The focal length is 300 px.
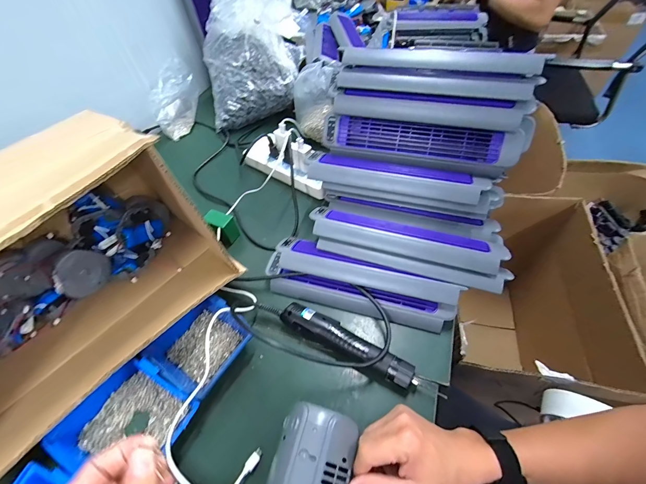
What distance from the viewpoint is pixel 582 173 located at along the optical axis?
149.0 cm

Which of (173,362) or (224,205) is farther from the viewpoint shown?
(224,205)

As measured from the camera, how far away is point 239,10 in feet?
2.38

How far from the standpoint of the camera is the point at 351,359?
0.41 metres

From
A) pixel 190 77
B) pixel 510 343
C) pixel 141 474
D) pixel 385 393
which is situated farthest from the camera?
pixel 510 343

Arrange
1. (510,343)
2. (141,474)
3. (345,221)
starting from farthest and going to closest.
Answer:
(510,343) > (345,221) > (141,474)

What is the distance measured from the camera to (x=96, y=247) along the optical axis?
0.52m

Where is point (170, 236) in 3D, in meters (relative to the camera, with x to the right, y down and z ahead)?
(-0.283, -0.010, 0.554)

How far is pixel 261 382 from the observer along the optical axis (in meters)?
0.43

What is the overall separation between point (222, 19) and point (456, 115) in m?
0.65

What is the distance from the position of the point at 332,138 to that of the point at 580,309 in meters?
0.73

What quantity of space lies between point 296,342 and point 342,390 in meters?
0.09

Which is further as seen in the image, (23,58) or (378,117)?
(23,58)

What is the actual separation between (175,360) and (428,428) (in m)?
0.35

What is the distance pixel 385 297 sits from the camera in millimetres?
456

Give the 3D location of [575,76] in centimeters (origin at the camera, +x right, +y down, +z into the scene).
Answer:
(101.7, -66.4, 120.3)

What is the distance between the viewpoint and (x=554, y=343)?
3.080 ft

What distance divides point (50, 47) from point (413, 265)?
91.8 centimetres

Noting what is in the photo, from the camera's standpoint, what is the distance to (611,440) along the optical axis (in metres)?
0.32

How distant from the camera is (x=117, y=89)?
29.35 inches

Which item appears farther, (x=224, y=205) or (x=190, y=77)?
(x=190, y=77)

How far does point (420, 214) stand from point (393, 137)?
0.449ft

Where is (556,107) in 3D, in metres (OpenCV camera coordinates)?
(1.076, -0.619, 1.378)
